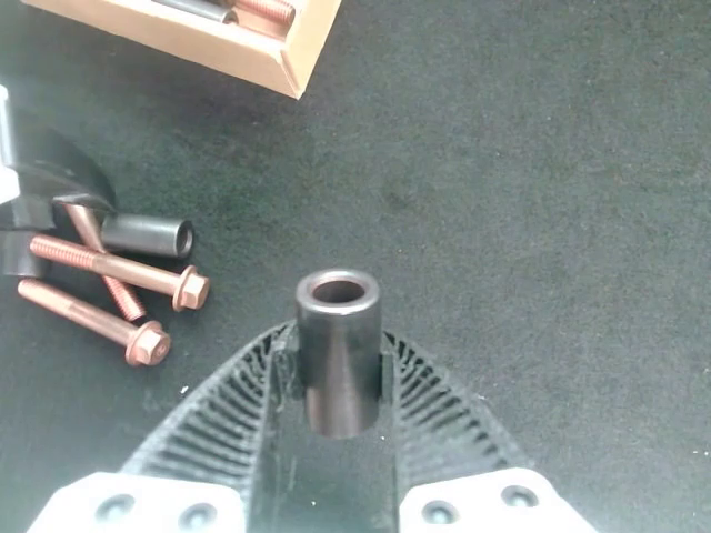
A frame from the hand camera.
Tell me the width of the dark sleeve @ [336, 334] in the real world. [inches] Answer: About 0.8 in.
Please tell me how long the dark sleeve @ [336, 334] is. [inches] Answer: About 1.7 in.
what is distance of the dark sleeve @ [336, 334] to the camera
[inches] Answer: About 4.5 in.
